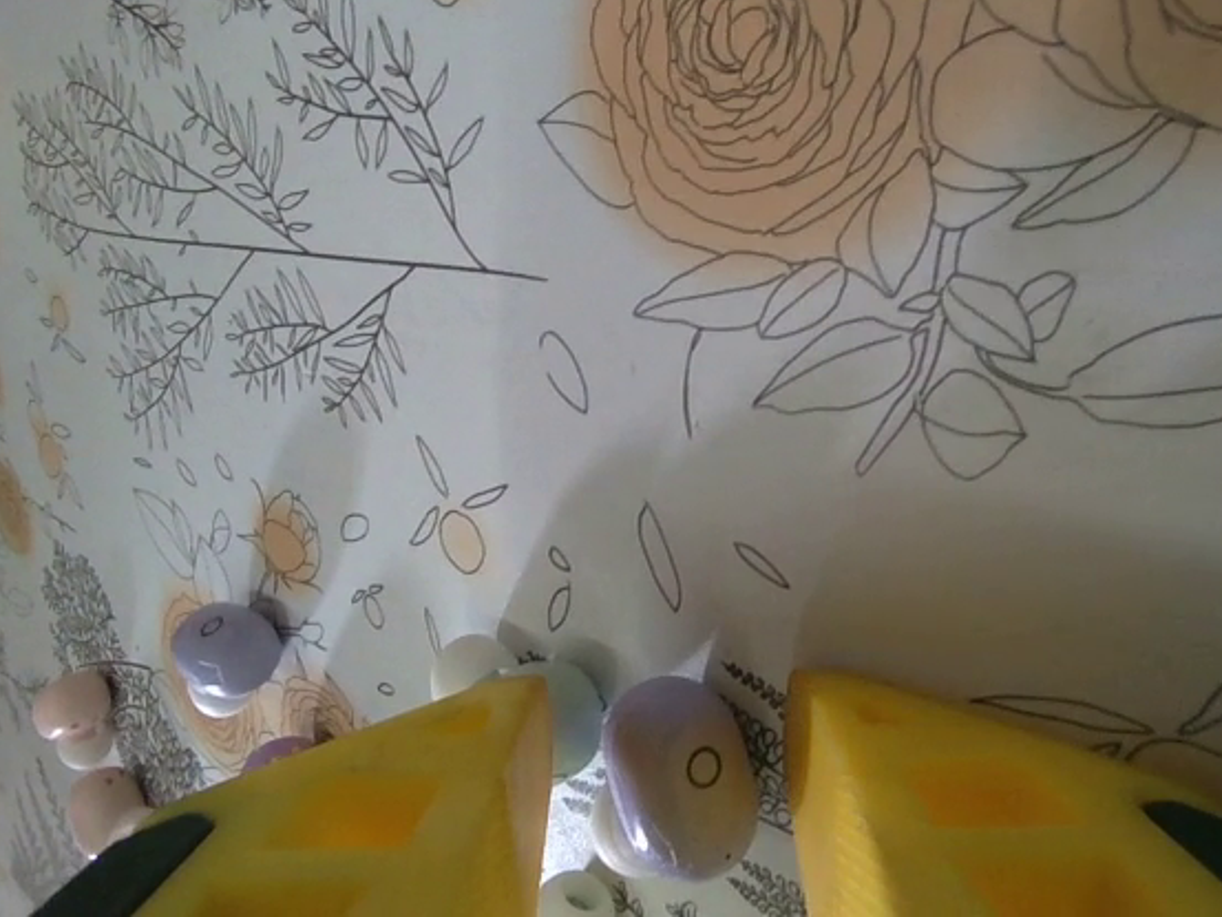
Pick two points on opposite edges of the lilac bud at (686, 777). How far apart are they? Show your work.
True size: about 1.7 cm
Edge pixels: (607, 771), (757, 784)
Size in pixels = sqrt((757 - 607)^2 + (784 - 771)^2) = 151 px
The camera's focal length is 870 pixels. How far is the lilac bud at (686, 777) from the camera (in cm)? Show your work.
Depth = focal length * true size / size in pixels = 870 * 1.7 / 151 = 9.8 cm
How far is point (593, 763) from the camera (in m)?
0.11
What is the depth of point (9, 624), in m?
0.26
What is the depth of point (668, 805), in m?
0.09
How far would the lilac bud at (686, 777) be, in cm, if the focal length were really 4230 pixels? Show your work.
Depth = focal length * true size / size in pixels = 4230 * 1.7 / 151 = 47.6 cm
